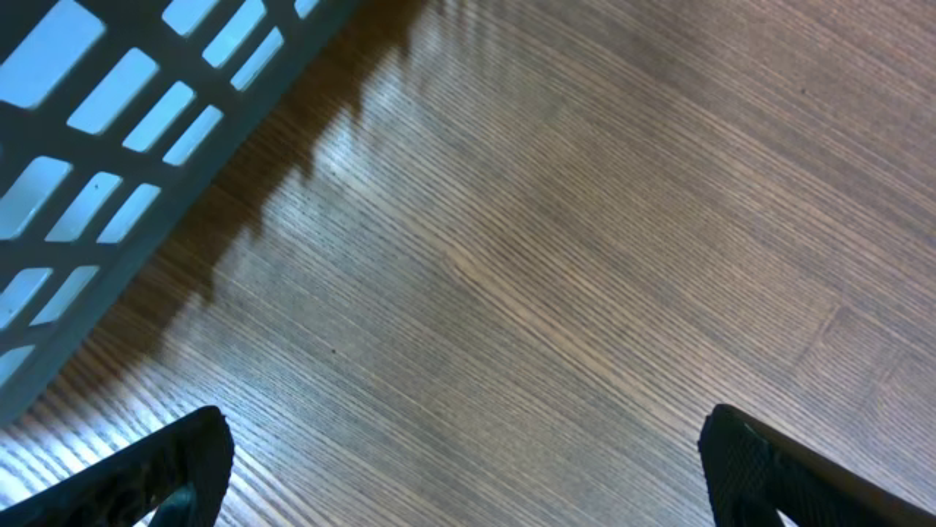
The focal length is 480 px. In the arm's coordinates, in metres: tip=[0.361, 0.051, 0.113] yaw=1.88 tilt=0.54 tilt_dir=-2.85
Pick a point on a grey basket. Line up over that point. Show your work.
Grey basket: pixel (144, 82)
Spot straight below the gripper: (465, 361)
Offset right in the image ~ -0.093 m
Offset up in the image ~ 0.087 m
Image right, in the arm's axes = (cos(yaw), sin(yaw)) = (cos(1.88), sin(1.88)) = (-0.304, 0.953)
Image up, in the arm's axes = (-sin(yaw), cos(yaw)) = (-0.953, -0.304)
Move = offset right * image right + offset up * image up = -0.093 * (-0.304, 0.953) + 0.087 * (-0.953, -0.304) = (-0.055, -0.115) m
Target = tip + move = (0.361, 0.051) + (-0.055, -0.115) = (0.306, -0.064) m
Distance to move = sqrt((-0.055)**2 + (-0.115)**2) = 0.127 m
Lined up before the move (within 0.02 m)? 0.127 >= 0.02, so no
